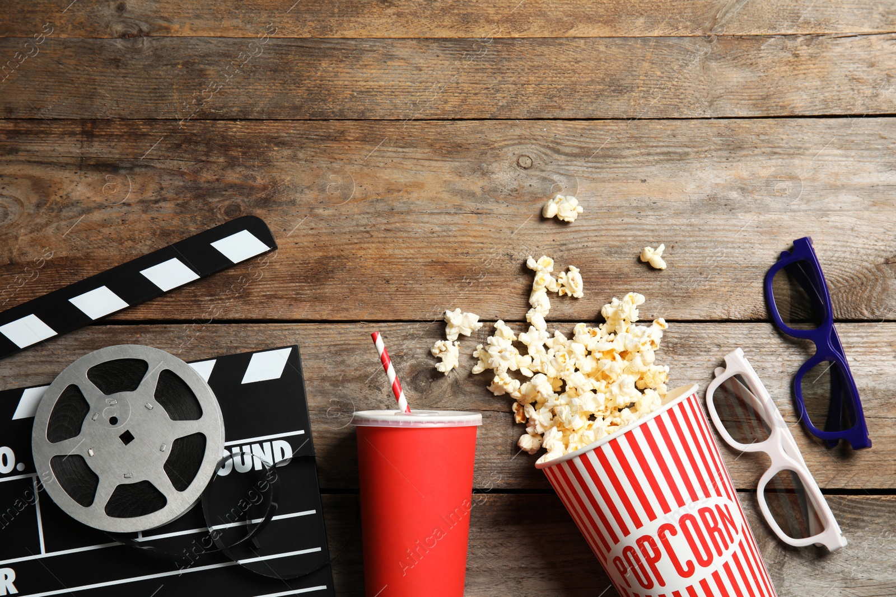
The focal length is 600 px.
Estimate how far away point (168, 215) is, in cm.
44.0
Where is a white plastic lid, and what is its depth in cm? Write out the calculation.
Location: (416, 419)
Edges: (351, 418), (481, 419)
Span in pixels = √((481 - 351)² + (419 - 418)²) = 130 px
Real span ≈ 7.6 cm
Distance = focal length × real span / span in pixels = 600 × 7.6 / 130 = 35.1 cm
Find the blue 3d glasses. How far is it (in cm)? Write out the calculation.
Location: (828, 360)
Edges: (787, 250), (853, 447)
Span in pixels = √((853 - 787)² + (447 - 250)²) = 208 px
Real span ≈ 15.0 cm
Distance = focal length × real span / span in pixels = 600 × 15.0 / 208 = 43.3 cm
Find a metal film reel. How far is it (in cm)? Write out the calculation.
Location: (126, 438)
Edges: (44, 486), (210, 389)
Span in pixels = √((210 - 44)² + (486 - 389)²) = 192 px
Real span ≈ 12.8 cm
Distance = focal length × real span / span in pixels = 600 × 12.8 / 192 = 40.0 cm
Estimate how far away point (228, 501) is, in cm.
40.6
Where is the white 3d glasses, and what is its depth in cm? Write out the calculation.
Location: (776, 441)
Edges: (726, 355), (831, 550)
Span in pixels = √((831 - 726)² + (550 - 355)²) = 221 px
Real span ≈ 15.7 cm
Distance = focal length × real span / span in pixels = 600 × 15.7 / 221 = 42.6 cm
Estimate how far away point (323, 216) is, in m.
0.440
